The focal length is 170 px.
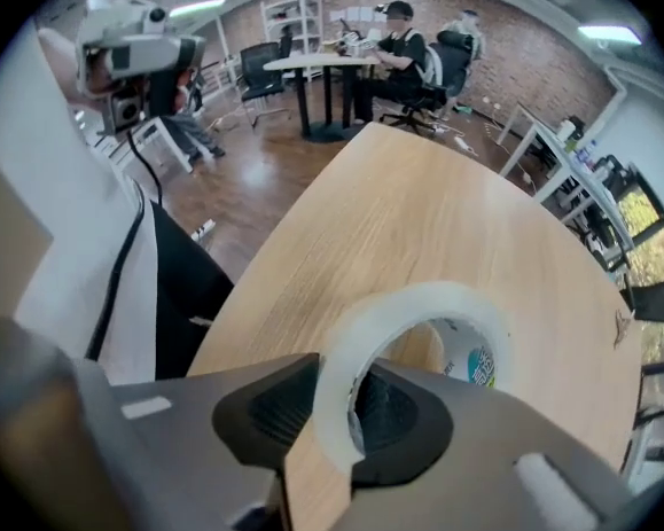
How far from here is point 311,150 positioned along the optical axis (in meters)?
1.448

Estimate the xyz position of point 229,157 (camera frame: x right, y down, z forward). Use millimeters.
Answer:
(-1090, -1155, 1531)

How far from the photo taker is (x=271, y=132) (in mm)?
1676

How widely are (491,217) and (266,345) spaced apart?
0.315 metres

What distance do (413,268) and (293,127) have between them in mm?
2269

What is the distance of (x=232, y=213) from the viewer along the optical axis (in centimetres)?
118.7

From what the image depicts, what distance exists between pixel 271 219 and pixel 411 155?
106.1cm

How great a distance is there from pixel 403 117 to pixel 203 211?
2.196m

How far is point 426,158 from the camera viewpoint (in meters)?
0.230

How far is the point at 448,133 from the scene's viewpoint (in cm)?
160.3

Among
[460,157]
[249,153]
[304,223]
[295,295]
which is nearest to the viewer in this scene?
[295,295]

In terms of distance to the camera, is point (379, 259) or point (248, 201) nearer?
point (379, 259)

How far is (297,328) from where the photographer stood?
144 millimetres

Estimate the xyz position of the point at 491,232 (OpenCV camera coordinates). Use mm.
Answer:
(208, -45, 175)

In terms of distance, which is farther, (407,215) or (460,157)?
(460,157)

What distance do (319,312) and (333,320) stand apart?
0.014m

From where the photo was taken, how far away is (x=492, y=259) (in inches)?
6.31

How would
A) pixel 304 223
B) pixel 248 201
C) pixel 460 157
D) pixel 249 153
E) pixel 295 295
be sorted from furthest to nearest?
pixel 249 153, pixel 248 201, pixel 460 157, pixel 304 223, pixel 295 295

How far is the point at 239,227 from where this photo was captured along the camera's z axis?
112.9cm

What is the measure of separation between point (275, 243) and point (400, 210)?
0.145 meters

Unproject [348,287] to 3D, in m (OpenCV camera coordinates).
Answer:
(0.015, 0.020, 0.156)

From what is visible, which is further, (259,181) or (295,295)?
(259,181)

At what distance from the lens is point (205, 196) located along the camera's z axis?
4.291 feet
